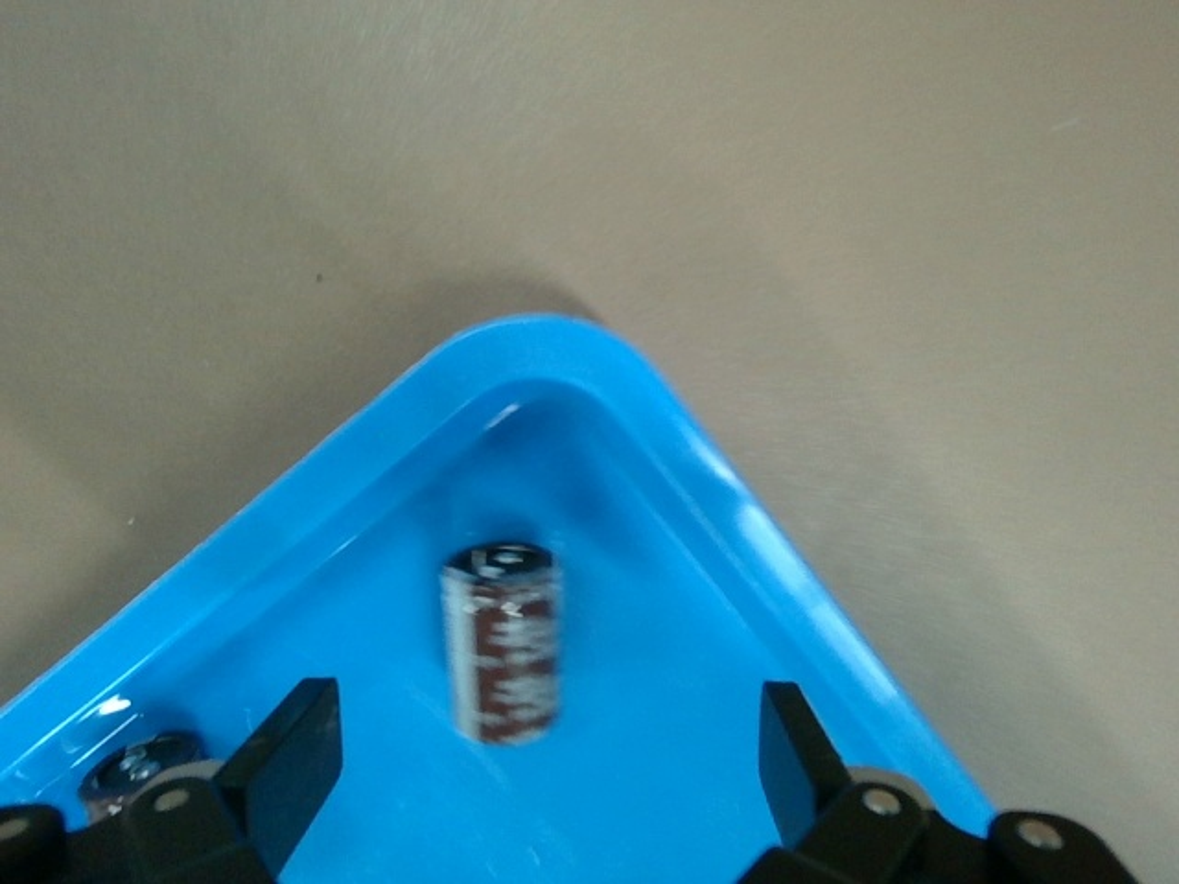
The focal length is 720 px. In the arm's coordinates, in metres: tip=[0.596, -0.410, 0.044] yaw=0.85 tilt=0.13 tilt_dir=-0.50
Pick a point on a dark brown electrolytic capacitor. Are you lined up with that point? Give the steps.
Dark brown electrolytic capacitor: at (503, 641)
Where the gripper would land: (553, 663)
Offset right in the image ≈ -0.012 m
Offset up in the image ≈ 0.011 m
Image right, in the arm's axes = (cos(yaw), sin(yaw)) = (cos(0.85), sin(0.85)) = (0.660, 0.751)
Image up, in the arm's axes = (-sin(yaw), cos(yaw)) = (-0.751, 0.660)
Move = offset right * image right + offset up * image up = -0.012 * (0.660, 0.751) + 0.011 * (-0.751, 0.660) = (-0.016, -0.002) m
Target = tip + move = (0.596, -0.410) + (-0.016, -0.002) = (0.580, -0.412) m
Length of the move = sqrt((-0.016)^2 + (-0.002)^2) = 0.016 m
Lined up (within 0.02 m)? 0.016 < 0.02, so yes
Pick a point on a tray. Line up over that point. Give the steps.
Tray: at (737, 535)
Where the gripper would land: (553, 663)
Offset right in the image ≈ 0.046 m
Offset up in the image ≈ 0.039 m
Image right, in the arm's axes = (cos(yaw), sin(yaw)) = (cos(0.85), sin(0.85)) = (0.660, 0.751)
Image up, in the arm's axes = (-sin(yaw), cos(yaw)) = (-0.751, 0.660)
Move = offset right * image right + offset up * image up = 0.046 * (0.660, 0.751) + 0.039 * (-0.751, 0.660) = (0.001, 0.060) m
Target = tip + move = (0.596, -0.410) + (0.001, 0.060) = (0.597, -0.350) m
Length of the move = sqrt(0.001^2 + 0.060^2) = 0.060 m
Lined up already (within 0.02 m)? 0.060 >= 0.02, so no
